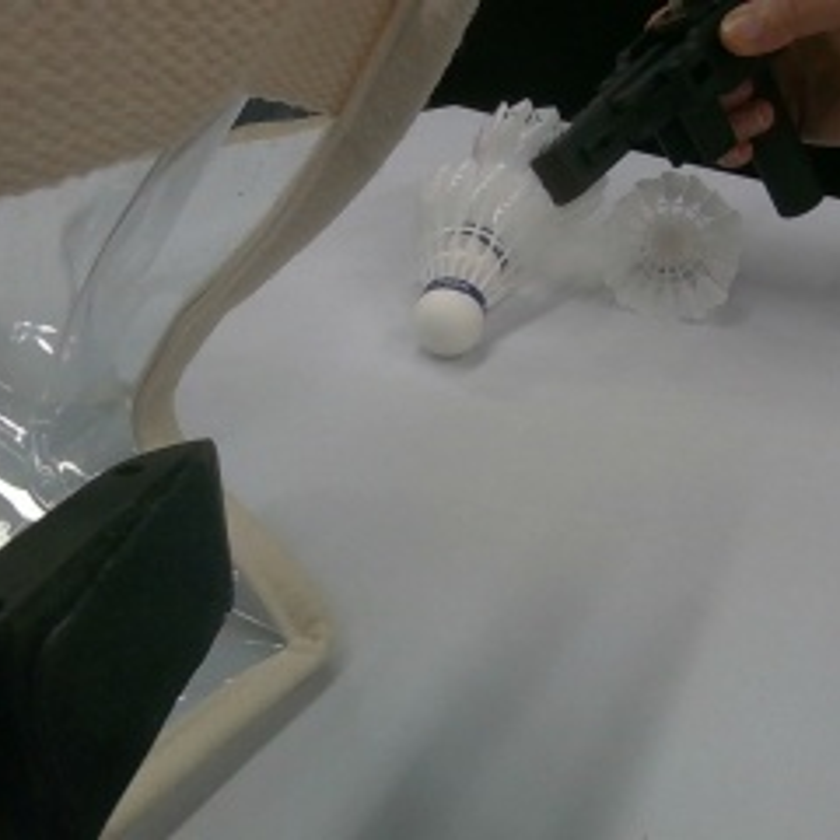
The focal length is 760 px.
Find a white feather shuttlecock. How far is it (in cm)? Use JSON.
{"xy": [670, 225], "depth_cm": 34.1}
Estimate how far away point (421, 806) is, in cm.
14.1
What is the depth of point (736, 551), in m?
0.21
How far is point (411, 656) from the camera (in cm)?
17.0
